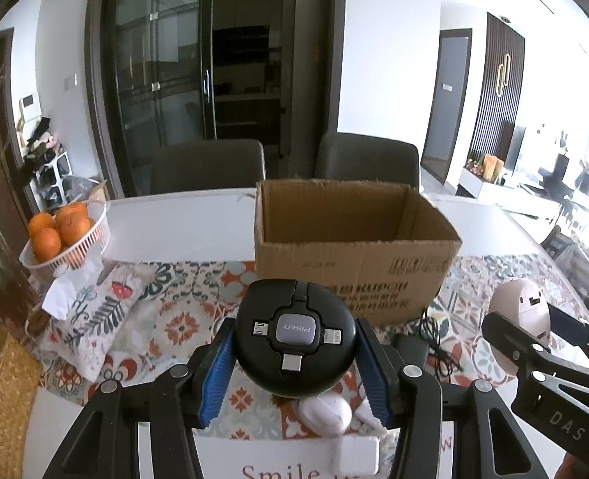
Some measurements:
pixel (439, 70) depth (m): 2.657
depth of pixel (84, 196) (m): 1.222
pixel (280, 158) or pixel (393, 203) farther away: pixel (280, 158)
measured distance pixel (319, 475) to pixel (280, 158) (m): 1.717
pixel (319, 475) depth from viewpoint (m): 0.170
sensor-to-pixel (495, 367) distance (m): 0.253
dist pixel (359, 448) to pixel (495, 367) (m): 0.256
